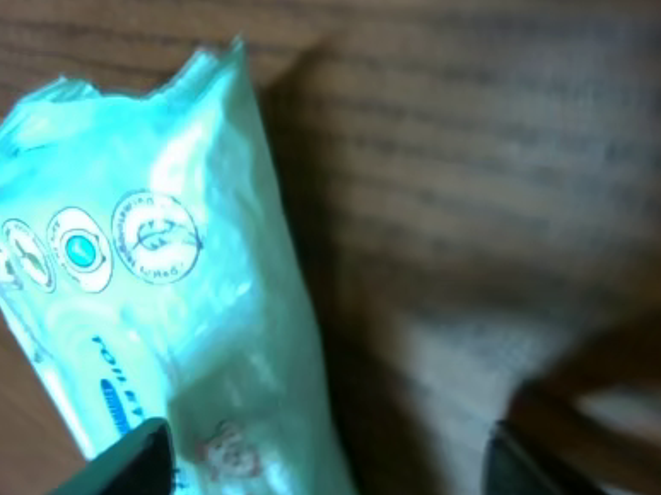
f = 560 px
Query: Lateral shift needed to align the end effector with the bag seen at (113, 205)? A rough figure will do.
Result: 0.03 m to the left, roughly.
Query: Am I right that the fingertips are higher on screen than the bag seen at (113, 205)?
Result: No.
